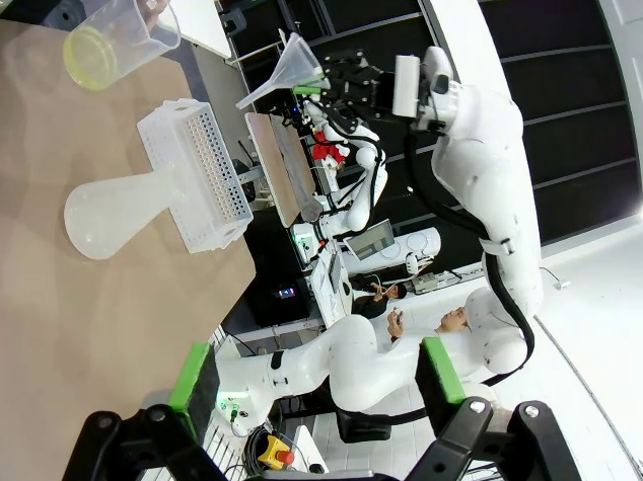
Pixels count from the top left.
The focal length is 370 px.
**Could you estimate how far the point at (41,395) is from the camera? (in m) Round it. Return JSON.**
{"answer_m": 0.27}

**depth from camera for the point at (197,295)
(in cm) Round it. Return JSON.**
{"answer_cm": 65}

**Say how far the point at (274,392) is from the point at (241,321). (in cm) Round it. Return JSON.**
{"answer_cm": 202}

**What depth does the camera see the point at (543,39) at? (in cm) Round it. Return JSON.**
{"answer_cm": 379}

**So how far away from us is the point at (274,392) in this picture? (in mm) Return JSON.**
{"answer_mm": 795}

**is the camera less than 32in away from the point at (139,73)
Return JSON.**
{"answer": true}

